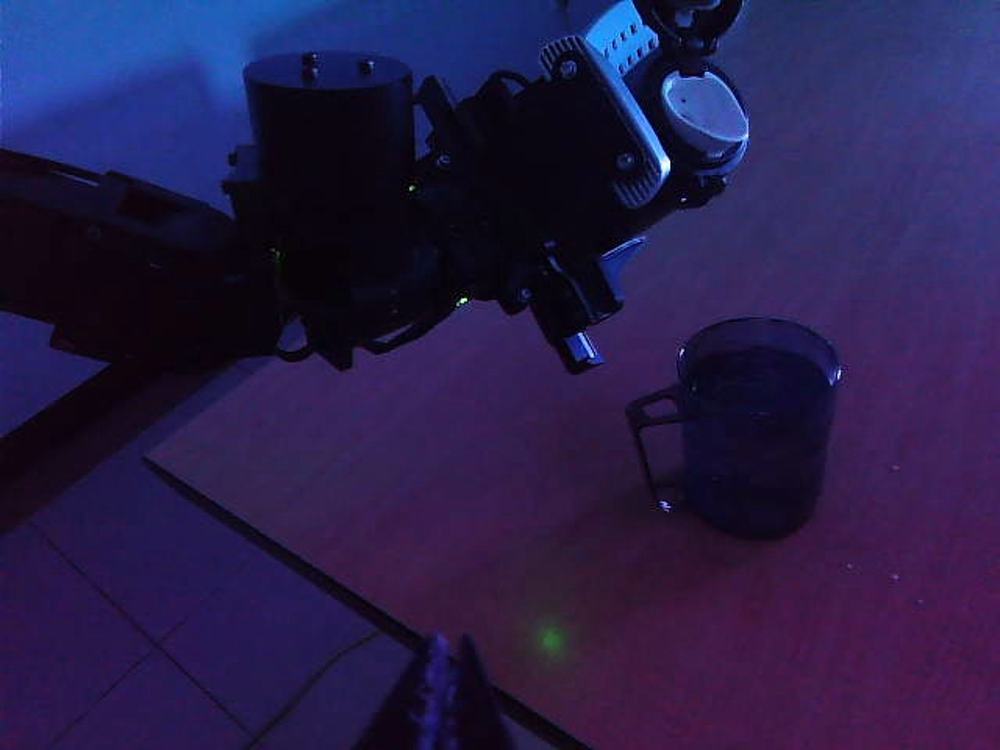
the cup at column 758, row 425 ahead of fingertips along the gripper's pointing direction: 21.6 centimetres
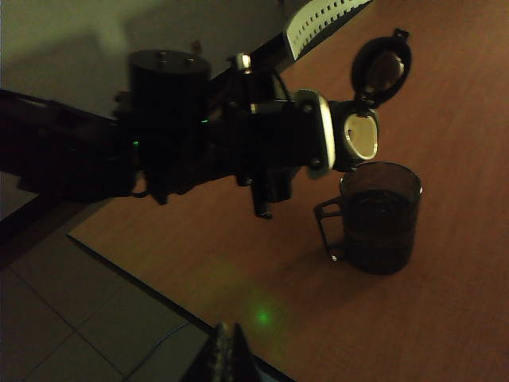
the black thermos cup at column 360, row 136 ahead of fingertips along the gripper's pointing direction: 26.4 centimetres
